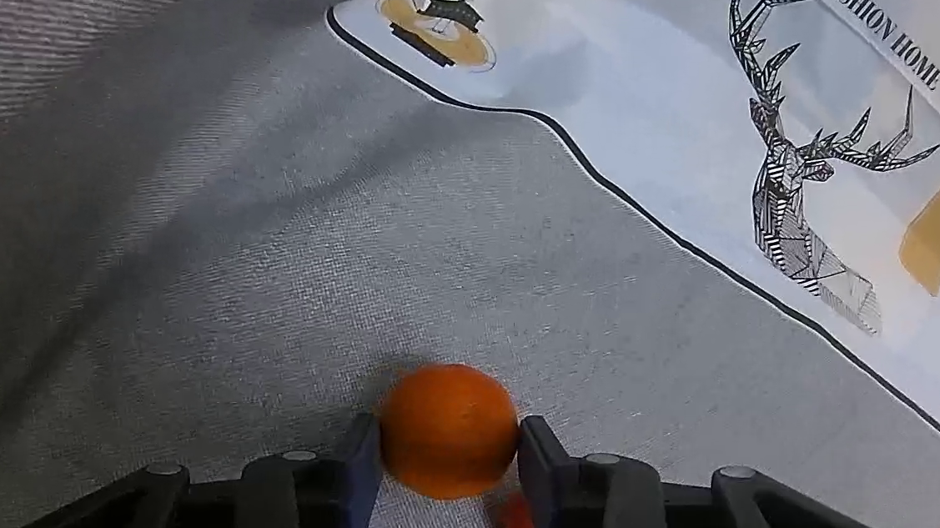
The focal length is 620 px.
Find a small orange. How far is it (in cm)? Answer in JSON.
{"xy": [449, 420], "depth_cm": 15.1}
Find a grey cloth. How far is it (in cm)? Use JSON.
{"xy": [116, 213], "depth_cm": 17.4}
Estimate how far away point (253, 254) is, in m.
0.192
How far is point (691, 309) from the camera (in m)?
0.263
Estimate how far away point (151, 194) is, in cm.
18.7
